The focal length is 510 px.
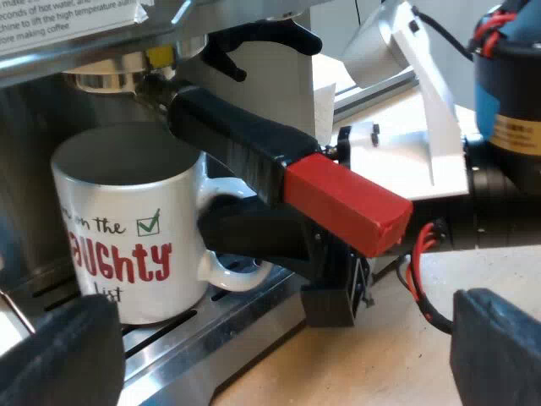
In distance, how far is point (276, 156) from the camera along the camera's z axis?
7.69 inches

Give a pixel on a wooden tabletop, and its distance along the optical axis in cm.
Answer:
(380, 355), 36.4 cm

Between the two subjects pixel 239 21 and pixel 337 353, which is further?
pixel 337 353

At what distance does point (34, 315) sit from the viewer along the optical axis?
1.022 ft

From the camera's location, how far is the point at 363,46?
242 millimetres

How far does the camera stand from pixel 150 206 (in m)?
0.265

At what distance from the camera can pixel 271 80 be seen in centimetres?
41.8

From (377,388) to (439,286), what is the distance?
118 millimetres

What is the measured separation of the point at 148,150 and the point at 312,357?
0.596 ft

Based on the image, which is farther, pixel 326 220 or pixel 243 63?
pixel 243 63

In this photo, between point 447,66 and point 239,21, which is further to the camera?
point 447,66

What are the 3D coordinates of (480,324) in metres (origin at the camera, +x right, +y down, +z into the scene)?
(0.040, 0.022, 0.103)

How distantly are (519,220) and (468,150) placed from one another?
0.040 m

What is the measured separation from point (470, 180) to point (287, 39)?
16.7 centimetres

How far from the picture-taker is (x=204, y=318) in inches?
12.39

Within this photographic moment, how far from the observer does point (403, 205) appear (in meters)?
0.178

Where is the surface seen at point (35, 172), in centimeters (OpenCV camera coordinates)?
(-14.3, -2.6, 30.5)

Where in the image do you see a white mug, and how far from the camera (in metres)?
[127, 228], 0.270 metres

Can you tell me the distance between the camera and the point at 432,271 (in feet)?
1.430
